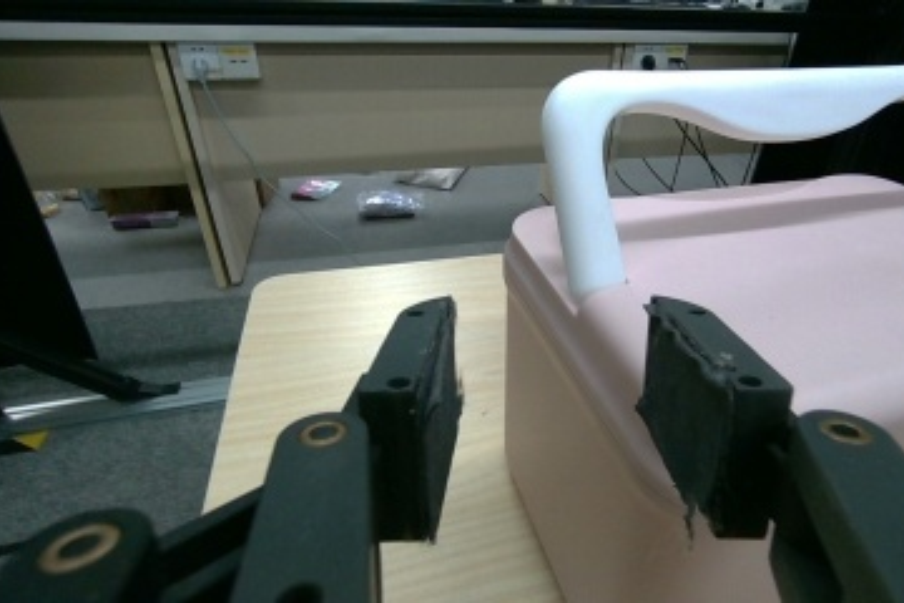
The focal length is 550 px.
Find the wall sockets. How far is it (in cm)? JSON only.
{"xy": [227, 59], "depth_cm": 129.4}
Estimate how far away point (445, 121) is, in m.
1.535
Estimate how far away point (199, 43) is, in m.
1.262
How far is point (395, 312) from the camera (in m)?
0.429
